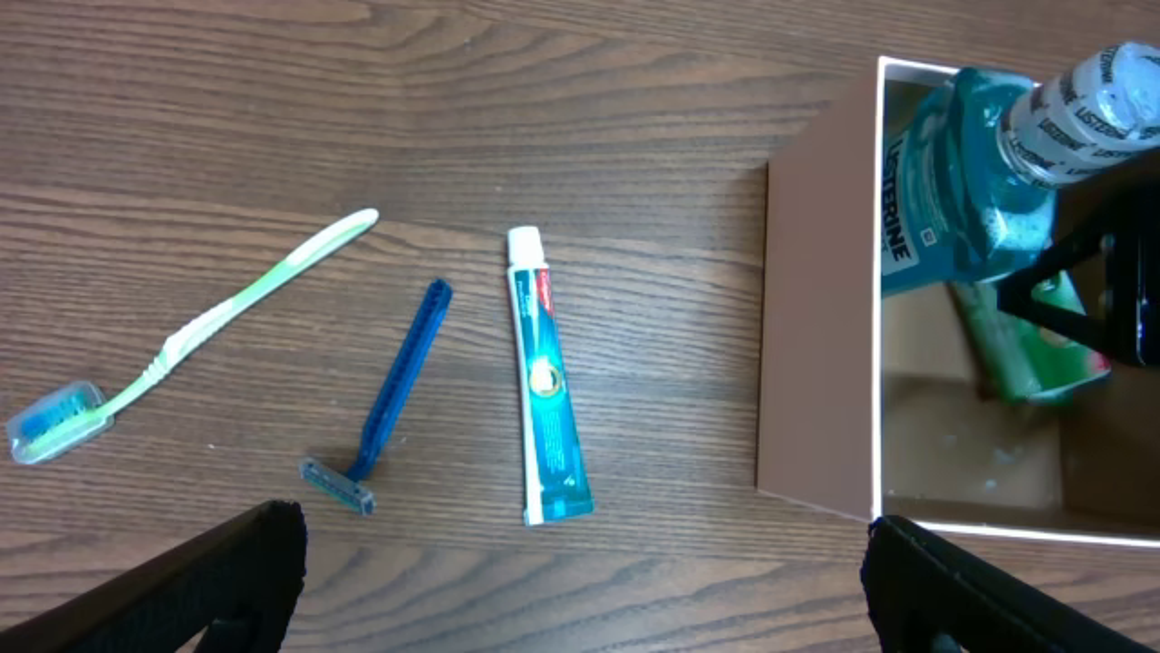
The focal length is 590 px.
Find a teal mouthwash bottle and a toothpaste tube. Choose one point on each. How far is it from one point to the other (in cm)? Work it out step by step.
Teal mouthwash bottle: pixel (1005, 138), depth ≈ 19.0 cm
Toothpaste tube: pixel (553, 474), depth ≈ 28.3 cm
Gap in the image plane ≈ 20.1 cm
Depth gap = 28.3 - 19.0 = 9.3 cm
Straight-line distance = √(gap in the image plane² + depth gap²) = √(20.1² + 9.3²) = 22.1 cm
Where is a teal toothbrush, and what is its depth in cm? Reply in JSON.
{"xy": [66, 418], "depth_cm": 25.8}
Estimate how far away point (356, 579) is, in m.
0.28
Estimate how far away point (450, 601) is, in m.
0.28
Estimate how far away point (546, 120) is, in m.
0.32
